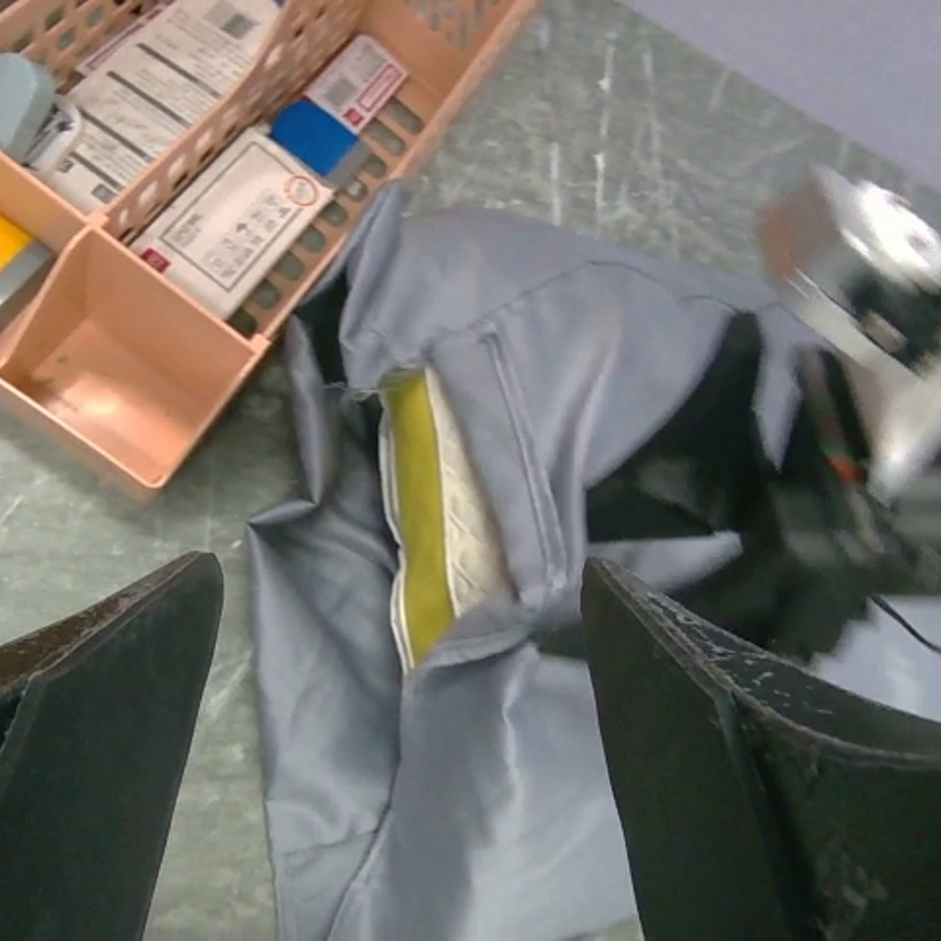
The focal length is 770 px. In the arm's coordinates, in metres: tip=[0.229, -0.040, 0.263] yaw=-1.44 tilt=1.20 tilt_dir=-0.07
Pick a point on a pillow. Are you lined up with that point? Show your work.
Pillow: pixel (453, 567)
Going straight down, the gripper lands at: (202, 645)
Gap right in the picture ≈ 0.091 m
Gap up in the picture ≈ 0.032 m
Picture right, in the arm's axes = (cos(yaw), sin(yaw)) = (cos(-1.44), sin(-1.44)) = (0.130, -0.991)
Picture up, in the arm's axes = (-sin(yaw), cos(yaw)) = (0.991, 0.130)
Move = gap right * picture right + gap up * picture up = 0.091 * (0.130, -0.991) + 0.032 * (0.991, 0.130) = (0.044, -0.086) m
Goal = tip + move = (0.229, -0.040) + (0.044, -0.086) = (0.273, -0.126) m
Length of the move = sqrt(0.044^2 + (-0.086)^2) = 0.097 m
Lined up (within 0.02 m)? 0.097 >= 0.02, so no
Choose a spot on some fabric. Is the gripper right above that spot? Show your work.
Fabric: pixel (383, 765)
Going straight down, the gripper lands at: (202, 645)
Gap right in the picture ≈ 0.095 m
Gap up in the picture ≈ -0.057 m
Picture right, in the arm's axes = (cos(yaw), sin(yaw)) = (cos(-1.44), sin(-1.44)) = (0.130, -0.991)
Picture up, in the arm's axes = (-sin(yaw), cos(yaw)) = (0.991, 0.130)
Move = gap right * picture right + gap up * picture up = 0.095 * (0.130, -0.991) + (-0.057) * (0.991, 0.130) = (-0.044, -0.102) m
Goal = tip + move = (0.229, -0.040) + (-0.044, -0.102) = (0.185, -0.142) m
Length of the move = sqrt((-0.044)^2 + (-0.102)^2) = 0.111 m
Lined up (within 0.02 m)? 0.111 >= 0.02, so no
